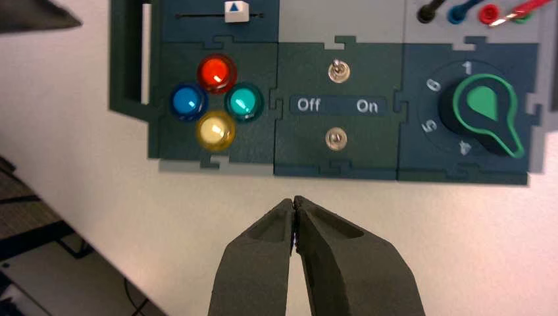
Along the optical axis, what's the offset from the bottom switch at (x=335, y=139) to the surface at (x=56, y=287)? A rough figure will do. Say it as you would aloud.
twenty-four centimetres
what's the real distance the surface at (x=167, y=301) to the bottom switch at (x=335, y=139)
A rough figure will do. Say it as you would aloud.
twenty-eight centimetres
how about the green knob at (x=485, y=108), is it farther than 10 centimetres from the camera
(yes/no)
yes
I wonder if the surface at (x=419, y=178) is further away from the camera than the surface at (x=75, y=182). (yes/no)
no
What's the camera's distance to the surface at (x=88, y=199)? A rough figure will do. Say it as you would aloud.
thirty-four centimetres
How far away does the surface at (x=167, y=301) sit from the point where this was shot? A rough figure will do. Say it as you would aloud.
thirty-three centimetres
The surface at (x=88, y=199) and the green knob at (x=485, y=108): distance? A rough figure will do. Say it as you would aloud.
forty-one centimetres
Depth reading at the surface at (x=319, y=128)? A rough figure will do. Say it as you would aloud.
twenty-two centimetres
